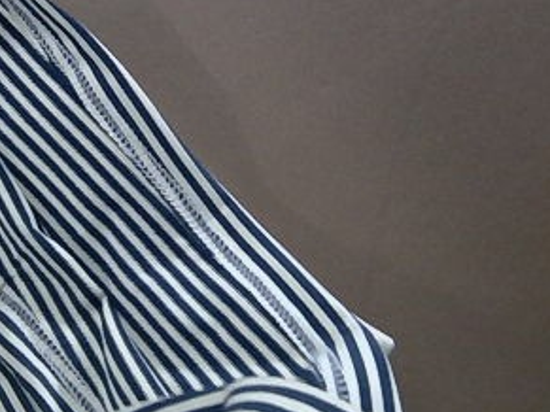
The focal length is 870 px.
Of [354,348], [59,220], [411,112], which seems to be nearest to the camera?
[354,348]

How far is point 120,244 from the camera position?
0.314 meters

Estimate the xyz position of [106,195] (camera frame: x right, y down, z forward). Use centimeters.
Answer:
(-6.1, -0.4, 31.6)

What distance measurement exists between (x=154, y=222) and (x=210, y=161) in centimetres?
3.5

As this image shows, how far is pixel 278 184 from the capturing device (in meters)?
0.332

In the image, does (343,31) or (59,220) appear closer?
(59,220)

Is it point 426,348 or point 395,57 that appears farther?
point 395,57

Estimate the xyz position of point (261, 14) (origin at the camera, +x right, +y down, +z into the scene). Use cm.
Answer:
(-0.6, -7.5, 34.6)

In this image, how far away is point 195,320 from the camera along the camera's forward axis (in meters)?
0.304

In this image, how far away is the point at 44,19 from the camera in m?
0.329

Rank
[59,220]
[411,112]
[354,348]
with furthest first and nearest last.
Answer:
[411,112] > [59,220] > [354,348]

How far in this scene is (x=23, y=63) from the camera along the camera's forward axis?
32.4 cm

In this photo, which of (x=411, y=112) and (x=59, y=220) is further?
(x=411, y=112)

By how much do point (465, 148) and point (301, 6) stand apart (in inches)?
3.25

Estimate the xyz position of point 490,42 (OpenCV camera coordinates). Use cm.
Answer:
(7.9, -6.0, 34.2)

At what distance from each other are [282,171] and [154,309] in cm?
7.2

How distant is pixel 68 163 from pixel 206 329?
0.263 feet

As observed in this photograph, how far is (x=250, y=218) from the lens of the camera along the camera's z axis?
31.7 cm

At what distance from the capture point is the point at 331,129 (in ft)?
1.102

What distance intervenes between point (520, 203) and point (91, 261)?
15.6 cm

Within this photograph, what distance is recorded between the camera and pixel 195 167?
322 millimetres

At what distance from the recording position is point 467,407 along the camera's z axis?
1.028 feet

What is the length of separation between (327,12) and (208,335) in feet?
0.439
